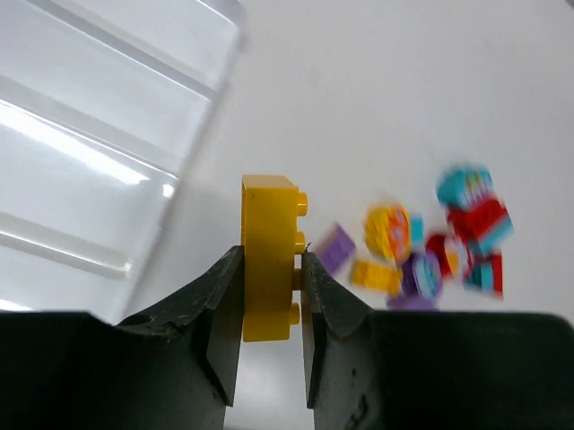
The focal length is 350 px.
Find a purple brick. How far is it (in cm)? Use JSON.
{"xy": [335, 250], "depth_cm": 37.9}
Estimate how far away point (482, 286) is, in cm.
45.1
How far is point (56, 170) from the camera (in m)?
0.293
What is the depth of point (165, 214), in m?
0.329
